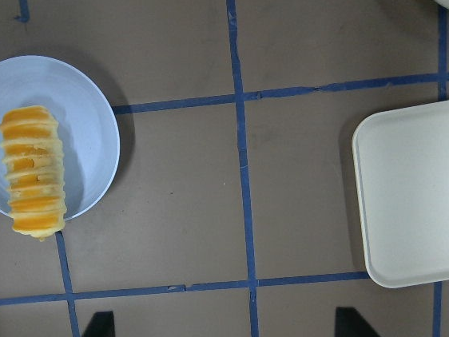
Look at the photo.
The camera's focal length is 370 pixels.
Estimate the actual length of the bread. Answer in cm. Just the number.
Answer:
15.3
